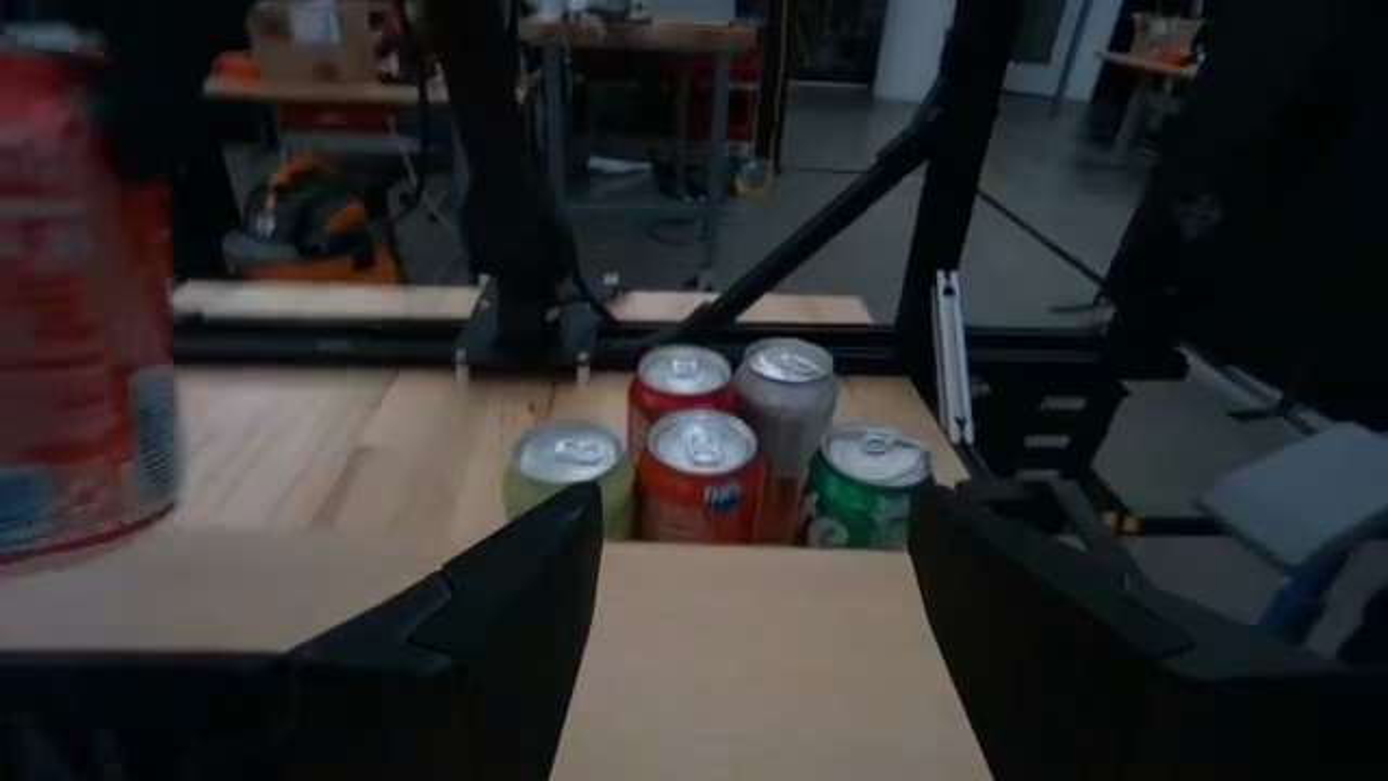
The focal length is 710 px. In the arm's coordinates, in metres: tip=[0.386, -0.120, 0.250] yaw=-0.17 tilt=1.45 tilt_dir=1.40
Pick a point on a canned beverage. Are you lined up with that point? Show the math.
Canned beverage: pixel (870, 467)
Where the gripper would land if lowered straight down: below the image
Gap right in the image ~ 0.078 m
Gap up in the image ~ 0.199 m
Image right, in the arm's axes = (cos(yaw), sin(yaw)) = (cos(-0.17), sin(-0.17)) = (0.986, -0.169)
Image up, in the arm's axes = (-sin(yaw), cos(yaw)) = (0.169, 0.986)
Move = gap right * image right + gap up * image up = 0.078 * (0.986, -0.169) + 0.199 * (0.169, 0.986) = (0.111, 0.183) m
New position = tip + move = (0.386, -0.120) + (0.111, 0.183) = (0.497, 0.063) m
Distance to move = sqrt(0.111**2 + 0.183**2) = 0.214 m
Lined up (within 0.02 m)? 0.214 >= 0.02, so no
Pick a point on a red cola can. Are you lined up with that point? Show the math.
Red cola can: pixel (90, 432)
Where the gripper would land if lowered straight down: below the image
Gap right in the image ~ -0.162 m
Gap up in the image ~ 0.061 m
Image right, in the arm's axes = (cos(yaw), sin(yaw)) = (cos(-0.17), sin(-0.17)) = (0.986, -0.169)
Image up, in the arm's axes = (-sin(yaw), cos(yaw)) = (0.169, 0.986)
Move = gap right * image right + gap up * image up = -0.162 * (0.986, -0.169) + 0.061 * (0.169, 0.986) = (-0.149, 0.088) m
New position = tip + move = (0.386, -0.120) + (-0.149, 0.088) = (0.237, -0.032) m
Distance to move = sqrt((-0.149)**2 + 0.088**2) = 0.173 m
Lined up (within 0.02 m)? 0.173 >= 0.02, so no
